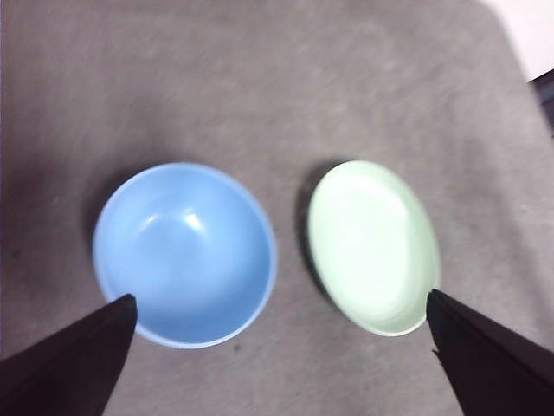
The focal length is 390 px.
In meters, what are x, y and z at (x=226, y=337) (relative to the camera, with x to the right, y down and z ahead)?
(-0.043, 0.097, 0.296)

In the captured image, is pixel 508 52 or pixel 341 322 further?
pixel 508 52

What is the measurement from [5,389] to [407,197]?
0.486 meters

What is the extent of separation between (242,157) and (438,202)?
0.326m

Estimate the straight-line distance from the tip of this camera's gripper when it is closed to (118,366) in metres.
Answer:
0.051

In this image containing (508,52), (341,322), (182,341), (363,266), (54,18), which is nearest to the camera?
(182,341)

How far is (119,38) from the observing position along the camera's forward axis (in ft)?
1.213

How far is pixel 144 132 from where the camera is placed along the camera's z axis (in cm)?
35.4

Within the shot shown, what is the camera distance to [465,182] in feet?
2.097

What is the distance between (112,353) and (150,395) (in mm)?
218

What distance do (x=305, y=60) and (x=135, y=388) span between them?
1.362 feet

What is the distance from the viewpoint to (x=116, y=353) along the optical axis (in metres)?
0.110

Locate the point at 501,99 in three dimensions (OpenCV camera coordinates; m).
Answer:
(0.454, -0.227, 0.822)

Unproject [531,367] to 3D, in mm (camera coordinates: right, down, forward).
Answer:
(49, 31, 77)

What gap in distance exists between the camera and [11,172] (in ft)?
0.942

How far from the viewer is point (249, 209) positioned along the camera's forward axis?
0.340 m

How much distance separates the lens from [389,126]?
57.0cm

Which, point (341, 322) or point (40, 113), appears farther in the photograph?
point (341, 322)

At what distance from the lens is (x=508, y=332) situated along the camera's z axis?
9.3 cm

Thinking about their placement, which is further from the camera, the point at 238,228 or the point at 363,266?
the point at 363,266

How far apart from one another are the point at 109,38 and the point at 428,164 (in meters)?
0.455

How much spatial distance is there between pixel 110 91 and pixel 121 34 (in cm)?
6.6

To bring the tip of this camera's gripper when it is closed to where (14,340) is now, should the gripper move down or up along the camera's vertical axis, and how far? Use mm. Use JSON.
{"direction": "down", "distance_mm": 57}

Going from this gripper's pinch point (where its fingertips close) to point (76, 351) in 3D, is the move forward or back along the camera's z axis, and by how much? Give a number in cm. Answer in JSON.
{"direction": "back", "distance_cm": 3.1}

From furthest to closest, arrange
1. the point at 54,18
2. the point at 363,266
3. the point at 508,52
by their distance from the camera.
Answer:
the point at 508,52 > the point at 363,266 > the point at 54,18

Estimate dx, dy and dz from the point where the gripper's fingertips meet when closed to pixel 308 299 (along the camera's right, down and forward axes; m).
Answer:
(0.024, 0.062, 0.272)

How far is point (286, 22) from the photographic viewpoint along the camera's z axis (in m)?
0.514
